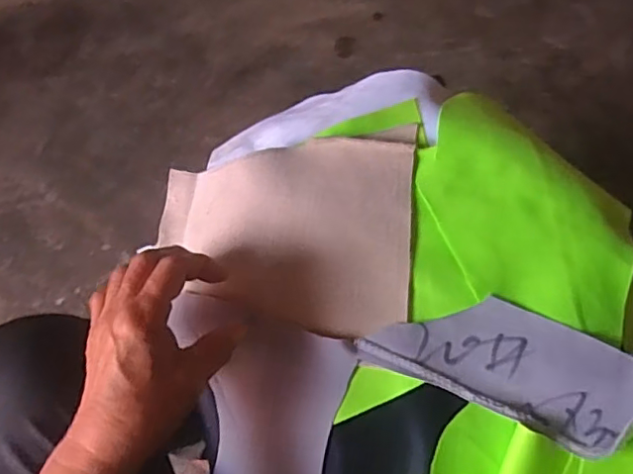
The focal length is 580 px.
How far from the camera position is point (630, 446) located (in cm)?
35.5

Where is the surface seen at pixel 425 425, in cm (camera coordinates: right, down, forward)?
(6.7, 11.7, 36.5)

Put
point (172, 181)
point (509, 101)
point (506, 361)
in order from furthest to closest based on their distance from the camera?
point (509, 101) → point (172, 181) → point (506, 361)

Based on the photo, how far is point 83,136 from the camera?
971 millimetres

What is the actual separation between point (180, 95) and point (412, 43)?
432 mm

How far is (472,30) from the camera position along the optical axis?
3.545ft

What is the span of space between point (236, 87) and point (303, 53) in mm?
140

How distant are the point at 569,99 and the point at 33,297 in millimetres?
920

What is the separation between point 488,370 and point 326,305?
0.112 meters

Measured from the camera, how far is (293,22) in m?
1.072

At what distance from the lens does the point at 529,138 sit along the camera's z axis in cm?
44.6

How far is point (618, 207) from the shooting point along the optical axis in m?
0.430

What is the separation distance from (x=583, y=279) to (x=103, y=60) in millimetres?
916

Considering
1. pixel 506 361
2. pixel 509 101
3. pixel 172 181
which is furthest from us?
pixel 509 101

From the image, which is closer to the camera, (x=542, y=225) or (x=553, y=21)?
(x=542, y=225)

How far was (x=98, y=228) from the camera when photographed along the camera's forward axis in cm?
90.1

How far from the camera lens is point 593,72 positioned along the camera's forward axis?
1.010 metres

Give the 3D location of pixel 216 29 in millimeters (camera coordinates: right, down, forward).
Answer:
(-185, -384, 1060)

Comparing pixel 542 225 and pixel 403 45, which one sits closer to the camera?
pixel 542 225

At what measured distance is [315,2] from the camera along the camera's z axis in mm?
1093

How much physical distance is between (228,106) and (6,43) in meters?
0.428

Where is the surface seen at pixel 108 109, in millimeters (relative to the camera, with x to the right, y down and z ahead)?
(-362, -222, 991)

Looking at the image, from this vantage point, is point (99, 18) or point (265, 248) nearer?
point (265, 248)
